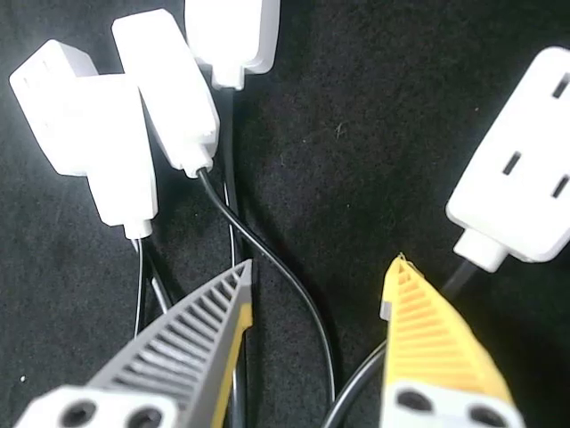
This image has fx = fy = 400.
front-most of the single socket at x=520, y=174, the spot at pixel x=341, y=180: The single socket at x=520, y=174.
